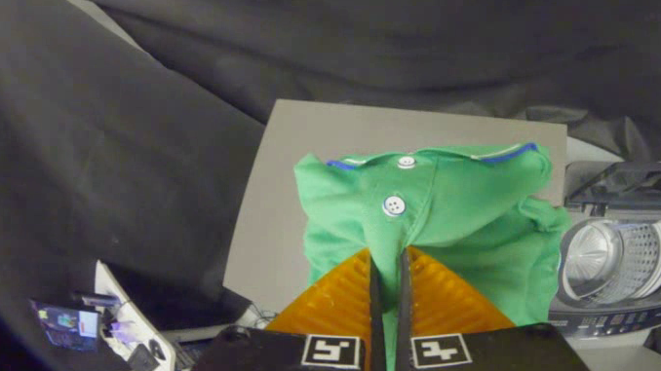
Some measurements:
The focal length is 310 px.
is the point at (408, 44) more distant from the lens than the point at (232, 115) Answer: no
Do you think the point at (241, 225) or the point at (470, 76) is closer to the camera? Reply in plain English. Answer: Of the point at (241, 225) and the point at (470, 76), the camera is closer to the point at (241, 225).
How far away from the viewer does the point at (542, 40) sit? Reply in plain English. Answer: Measured from the camera, the point at (542, 40) is 0.525 metres away.
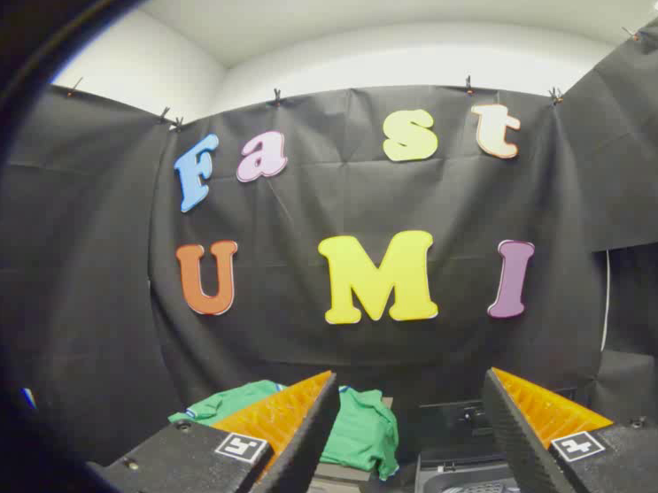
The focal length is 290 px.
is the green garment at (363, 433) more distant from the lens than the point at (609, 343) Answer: no
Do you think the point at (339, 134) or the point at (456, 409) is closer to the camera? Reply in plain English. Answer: Of the point at (339, 134) and the point at (456, 409), the camera is closer to the point at (456, 409).
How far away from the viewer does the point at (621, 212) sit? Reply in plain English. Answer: Measured from the camera, the point at (621, 212) is 0.482 metres away.
